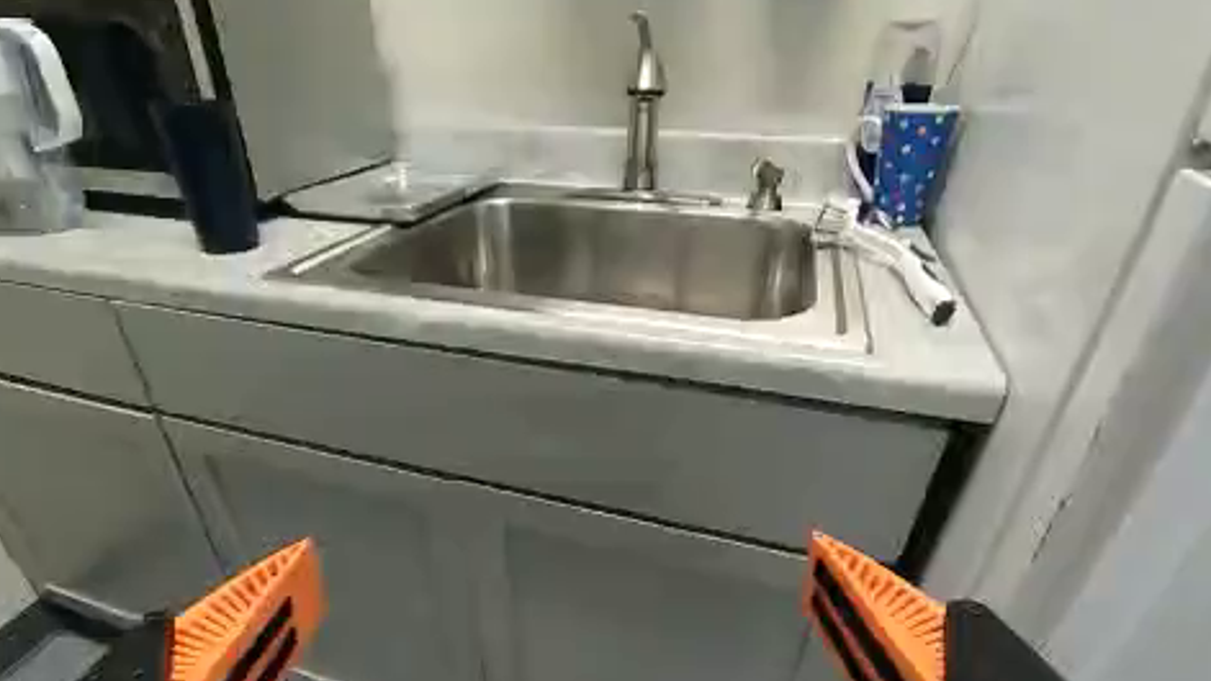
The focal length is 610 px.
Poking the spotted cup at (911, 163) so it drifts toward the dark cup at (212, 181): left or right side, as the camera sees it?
Right
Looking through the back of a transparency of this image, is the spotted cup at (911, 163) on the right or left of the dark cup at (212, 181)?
Left
